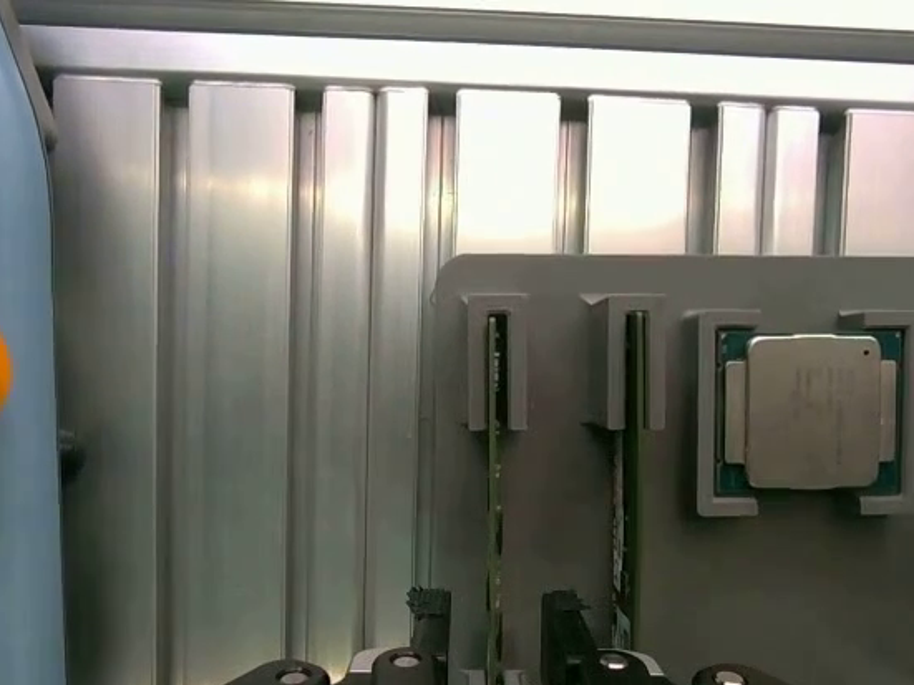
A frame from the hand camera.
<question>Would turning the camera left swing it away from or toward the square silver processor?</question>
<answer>away from</answer>
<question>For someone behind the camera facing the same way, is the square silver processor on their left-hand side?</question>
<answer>no</answer>
